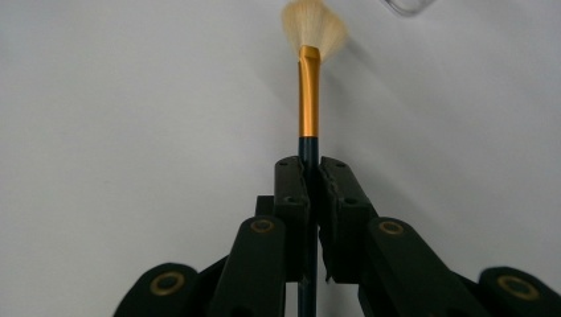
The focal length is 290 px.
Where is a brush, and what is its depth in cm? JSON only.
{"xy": [314, 28], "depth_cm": 9.3}
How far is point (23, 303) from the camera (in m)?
0.13
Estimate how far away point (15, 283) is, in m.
0.13
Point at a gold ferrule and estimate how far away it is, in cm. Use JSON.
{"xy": [310, 58], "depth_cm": 9.1}
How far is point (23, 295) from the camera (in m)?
0.13
